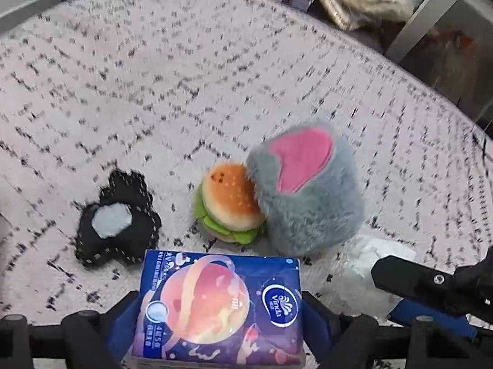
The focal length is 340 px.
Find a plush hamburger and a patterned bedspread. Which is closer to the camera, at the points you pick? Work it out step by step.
Plush hamburger: pixel (225, 203), depth ~ 20.9 cm
Patterned bedspread: pixel (162, 74), depth ~ 31.0 cm
Depths: 20.9 < 31.0
Closer to the camera: plush hamburger
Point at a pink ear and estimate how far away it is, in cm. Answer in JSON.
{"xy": [305, 152], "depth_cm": 19.3}
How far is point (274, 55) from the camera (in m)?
0.394
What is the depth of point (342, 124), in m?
0.338
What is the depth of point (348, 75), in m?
0.413
